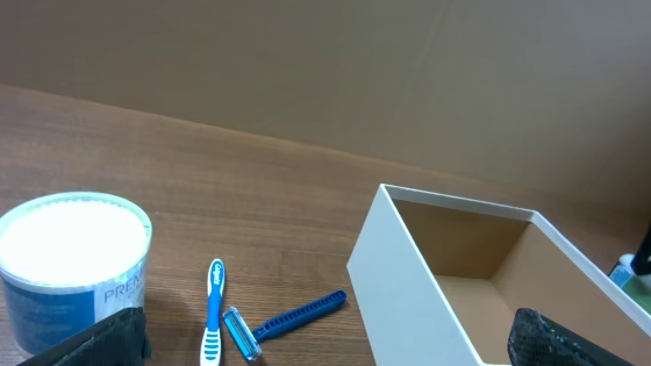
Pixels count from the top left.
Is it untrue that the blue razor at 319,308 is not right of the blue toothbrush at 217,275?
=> Yes
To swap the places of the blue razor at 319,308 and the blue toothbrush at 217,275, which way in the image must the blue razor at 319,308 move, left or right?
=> Left
